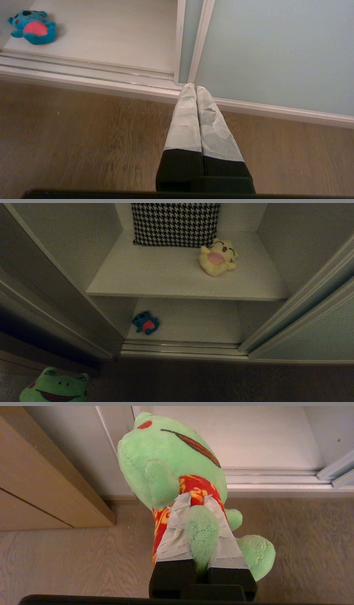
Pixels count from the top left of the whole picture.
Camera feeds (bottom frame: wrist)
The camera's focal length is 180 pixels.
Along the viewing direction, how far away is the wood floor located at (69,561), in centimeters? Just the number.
65
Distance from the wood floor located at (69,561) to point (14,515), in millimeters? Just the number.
226
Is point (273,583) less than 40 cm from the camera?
No
